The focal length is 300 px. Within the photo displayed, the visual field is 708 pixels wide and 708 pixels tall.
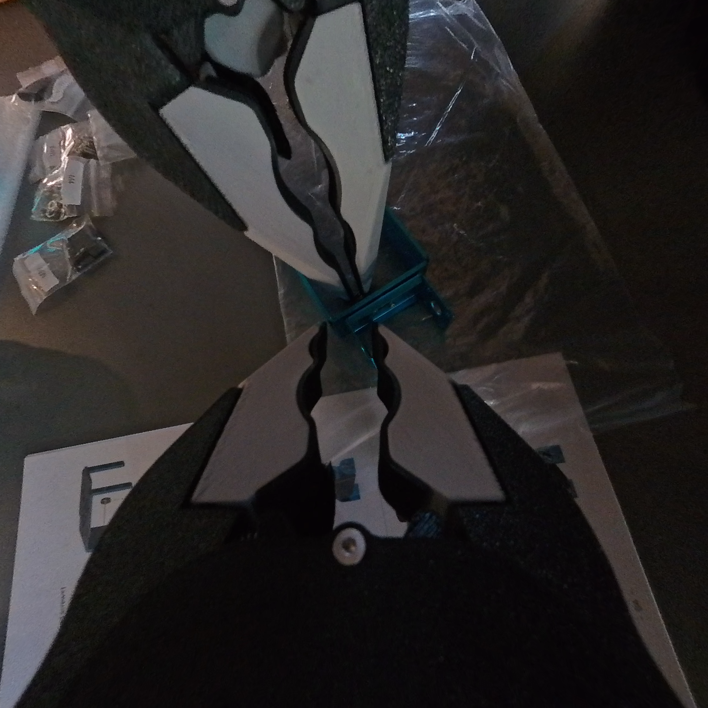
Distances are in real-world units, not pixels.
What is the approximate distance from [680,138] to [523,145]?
84mm

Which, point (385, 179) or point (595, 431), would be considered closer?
point (385, 179)

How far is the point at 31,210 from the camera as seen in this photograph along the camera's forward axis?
206 millimetres

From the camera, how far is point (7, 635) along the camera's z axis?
0.460 ft

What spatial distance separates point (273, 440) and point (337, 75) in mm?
108

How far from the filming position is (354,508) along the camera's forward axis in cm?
13.9

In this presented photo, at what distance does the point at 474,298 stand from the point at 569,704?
0.481ft

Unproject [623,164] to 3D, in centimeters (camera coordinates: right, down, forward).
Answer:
(15.3, -10.7, 16.8)

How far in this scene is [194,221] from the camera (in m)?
0.19

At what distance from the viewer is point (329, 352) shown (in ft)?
0.52

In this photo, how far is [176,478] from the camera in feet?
0.22

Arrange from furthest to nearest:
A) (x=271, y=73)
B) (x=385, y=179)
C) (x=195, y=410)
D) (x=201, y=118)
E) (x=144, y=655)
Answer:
1. (x=271, y=73)
2. (x=195, y=410)
3. (x=385, y=179)
4. (x=201, y=118)
5. (x=144, y=655)

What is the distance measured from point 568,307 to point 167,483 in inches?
7.14

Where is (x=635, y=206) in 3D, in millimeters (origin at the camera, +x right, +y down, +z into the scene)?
(152, -80, 161)

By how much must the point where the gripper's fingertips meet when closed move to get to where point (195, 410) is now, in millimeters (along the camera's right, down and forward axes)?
(-85, 45, 7)

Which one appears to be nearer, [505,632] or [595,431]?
[505,632]

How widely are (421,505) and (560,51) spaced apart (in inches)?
11.31

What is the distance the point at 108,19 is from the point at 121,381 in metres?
0.15

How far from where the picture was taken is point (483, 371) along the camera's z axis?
0.15m

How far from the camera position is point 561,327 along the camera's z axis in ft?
0.49

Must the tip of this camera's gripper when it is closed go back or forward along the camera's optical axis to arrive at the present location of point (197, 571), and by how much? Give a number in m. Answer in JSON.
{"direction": "back", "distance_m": 0.104}

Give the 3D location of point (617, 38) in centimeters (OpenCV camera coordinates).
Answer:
(16.8, -20.2, 19.0)

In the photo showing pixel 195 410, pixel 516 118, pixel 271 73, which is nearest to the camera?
pixel 195 410

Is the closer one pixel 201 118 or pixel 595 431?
pixel 201 118

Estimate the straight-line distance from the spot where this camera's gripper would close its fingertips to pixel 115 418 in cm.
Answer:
14.0

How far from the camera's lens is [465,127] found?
18.5 cm

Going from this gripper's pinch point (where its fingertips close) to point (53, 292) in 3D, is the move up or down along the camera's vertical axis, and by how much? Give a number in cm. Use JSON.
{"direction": "up", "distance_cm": 2.4}
